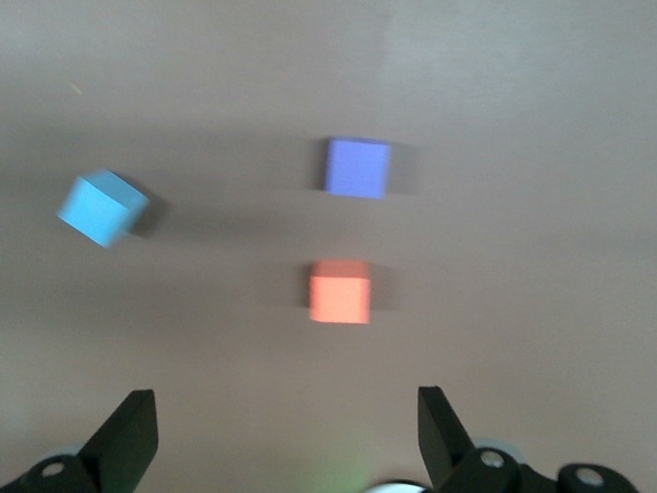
**Question:** The blue block at [101, 209] and the orange block at [338, 291]: which one is farther from the gripper's fingertips?
**Answer:** The blue block.

**Question:** The purple block at [357, 166] needs to end up where the blue block at [101, 209] is; how far left/right, up/down and forward/back should it go by the camera's axes? I need it in centimeters.
**Answer:** Left 30.0cm; down 4.4cm; forward 3.7cm.

